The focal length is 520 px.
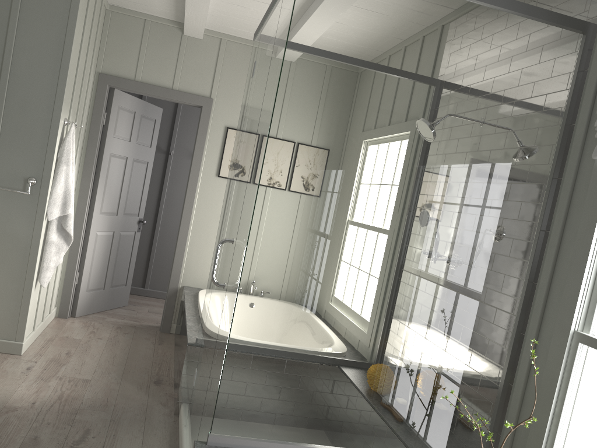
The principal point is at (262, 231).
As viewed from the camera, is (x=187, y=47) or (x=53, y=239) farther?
(x=187, y=47)

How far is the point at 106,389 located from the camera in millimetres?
3344

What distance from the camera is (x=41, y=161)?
11.6ft

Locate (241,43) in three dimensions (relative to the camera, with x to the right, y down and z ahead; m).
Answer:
(-0.19, -1.70, 4.66)

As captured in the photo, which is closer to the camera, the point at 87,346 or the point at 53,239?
the point at 53,239

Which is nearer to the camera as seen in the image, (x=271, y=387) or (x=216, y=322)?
(x=271, y=387)

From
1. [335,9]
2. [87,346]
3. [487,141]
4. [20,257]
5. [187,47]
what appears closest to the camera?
[335,9]

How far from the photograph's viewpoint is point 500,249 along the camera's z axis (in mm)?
2103

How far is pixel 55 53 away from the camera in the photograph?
347cm

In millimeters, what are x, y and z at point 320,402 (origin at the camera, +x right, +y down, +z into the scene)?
(229, 676, 2043)

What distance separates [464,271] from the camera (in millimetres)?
2087

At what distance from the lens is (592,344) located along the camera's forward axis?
5.88ft

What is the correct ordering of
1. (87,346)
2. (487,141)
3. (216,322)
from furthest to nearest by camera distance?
(87,346), (216,322), (487,141)

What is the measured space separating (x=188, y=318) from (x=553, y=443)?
2435mm

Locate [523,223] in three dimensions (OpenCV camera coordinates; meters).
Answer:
(1.07, -0.03, 2.11)

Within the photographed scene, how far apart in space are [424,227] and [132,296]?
4.51 m

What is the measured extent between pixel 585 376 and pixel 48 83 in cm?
342

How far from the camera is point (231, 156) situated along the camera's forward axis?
15.5ft

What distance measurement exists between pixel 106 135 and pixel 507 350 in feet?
12.1

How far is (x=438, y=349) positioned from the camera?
2.10 m

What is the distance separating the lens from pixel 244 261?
6.34 feet

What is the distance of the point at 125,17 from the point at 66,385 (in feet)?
10.1

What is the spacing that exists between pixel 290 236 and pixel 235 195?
0.69m
